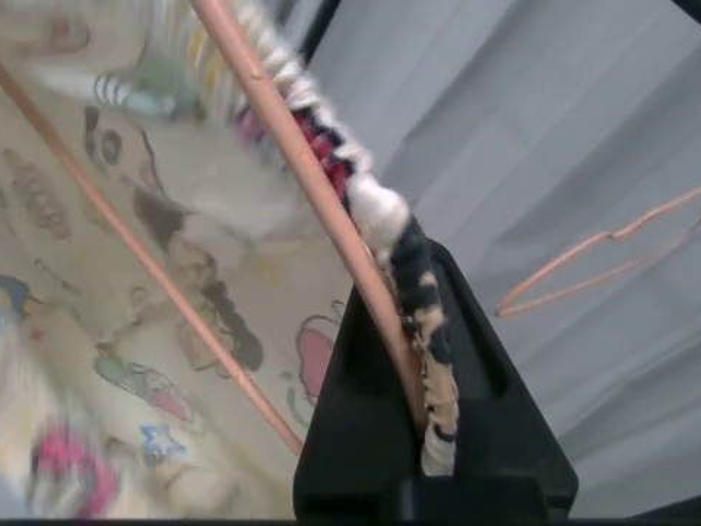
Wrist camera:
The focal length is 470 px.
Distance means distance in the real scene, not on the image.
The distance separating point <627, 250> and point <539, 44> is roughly 0.54 meters.
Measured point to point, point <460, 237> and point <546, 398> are 0.51 meters apart.
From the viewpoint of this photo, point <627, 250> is 1.08 meters away.
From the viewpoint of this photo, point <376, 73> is 1.50 meters away.
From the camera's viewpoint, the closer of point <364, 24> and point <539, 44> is point <539, 44>.
